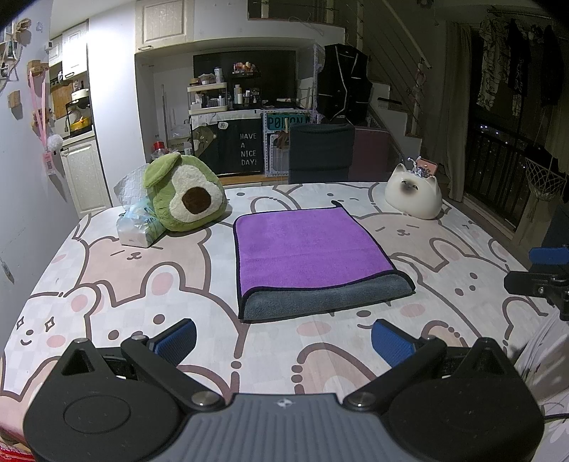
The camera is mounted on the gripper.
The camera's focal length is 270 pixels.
I want to know how far the bunny-print tablecloth at pixel (142, 284) is from the dark chair at pixel (320, 153). Measure in inches. Number only.
47.5
Let me know the depth of the dark chair at pixel (320, 153). Measure in inches. Number only.
53.6
Is the avocado plush at pixel (185, 194) located more distant from the camera compared to the white cat-shaped holder at pixel (414, 195)?
No.
Let me know the depth of the plastic tissue pack at pixel (139, 227). Measure in inches. Number only.
20.0
which one closer to camera, the purple towel at pixel (306, 249) or pixel (141, 135)?
purple towel at pixel (306, 249)
Estimate the camera's range to the bunny-print tablecloth at pixel (142, 284). Measure in inches. Number only.
17.3
Find the depth of pixel (436, 227). Measure in inches. Number only.
24.4
